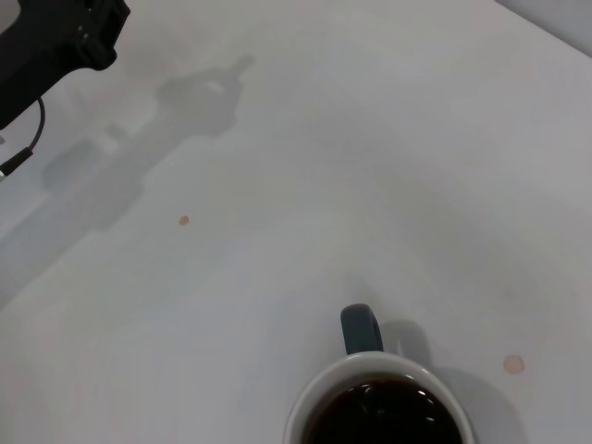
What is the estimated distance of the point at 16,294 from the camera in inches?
16.51

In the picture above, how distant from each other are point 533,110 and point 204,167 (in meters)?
0.244

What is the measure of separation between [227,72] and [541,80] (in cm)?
25.3

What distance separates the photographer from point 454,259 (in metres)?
0.352

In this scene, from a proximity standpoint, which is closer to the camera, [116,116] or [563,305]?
[563,305]

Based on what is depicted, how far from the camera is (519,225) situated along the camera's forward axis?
35.3cm

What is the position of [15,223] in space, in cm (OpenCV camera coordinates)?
(-23.2, 0.0, 45.7)

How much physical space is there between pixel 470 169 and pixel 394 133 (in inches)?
2.48

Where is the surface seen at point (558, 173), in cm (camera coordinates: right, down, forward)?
(16.5, -3.3, 36.5)

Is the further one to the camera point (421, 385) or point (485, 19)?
point (485, 19)

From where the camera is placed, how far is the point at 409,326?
1.107ft

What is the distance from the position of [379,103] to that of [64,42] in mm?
223

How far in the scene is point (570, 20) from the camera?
1.349 feet

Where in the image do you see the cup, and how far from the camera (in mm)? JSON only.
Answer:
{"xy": [375, 407], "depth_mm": 276}

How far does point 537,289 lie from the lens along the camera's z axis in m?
0.330

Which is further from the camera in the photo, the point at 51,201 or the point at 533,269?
the point at 51,201

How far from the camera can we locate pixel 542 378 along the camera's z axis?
30.6 cm

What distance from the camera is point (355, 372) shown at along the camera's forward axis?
269 mm
